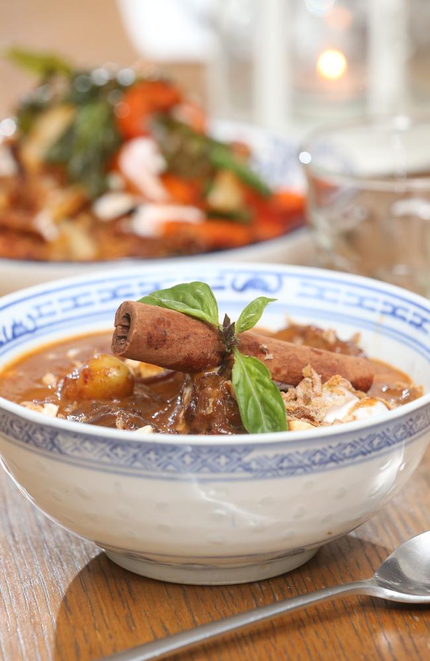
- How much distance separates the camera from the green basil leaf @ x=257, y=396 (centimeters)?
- 43.6 centimetres.
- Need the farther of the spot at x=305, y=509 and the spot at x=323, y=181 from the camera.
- The spot at x=323, y=181.
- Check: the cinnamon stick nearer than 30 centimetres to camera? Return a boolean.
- False
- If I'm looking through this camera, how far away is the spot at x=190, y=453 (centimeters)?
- 40.6 centimetres.
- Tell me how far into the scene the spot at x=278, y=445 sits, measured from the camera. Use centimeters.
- 40.7 centimetres.
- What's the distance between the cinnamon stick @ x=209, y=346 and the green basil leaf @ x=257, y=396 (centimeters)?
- 3.6 centimetres.
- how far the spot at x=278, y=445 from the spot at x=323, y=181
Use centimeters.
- 30.7 centimetres.
